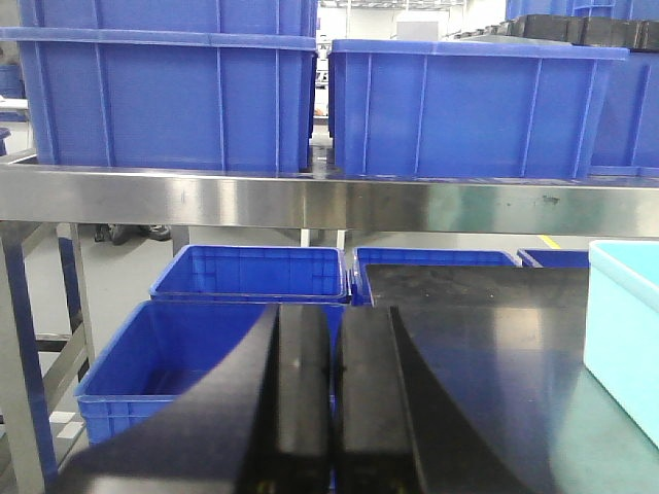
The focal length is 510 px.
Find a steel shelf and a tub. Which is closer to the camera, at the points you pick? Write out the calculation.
Steel shelf: pixel (310, 201), depth: about 59.4 cm
Tub: pixel (623, 341), depth: about 36.2 cm
Depths: 36.2 < 59.4
Closer to the camera: tub
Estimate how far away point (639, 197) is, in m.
0.59
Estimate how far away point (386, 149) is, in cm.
64.2
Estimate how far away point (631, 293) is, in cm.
34.5
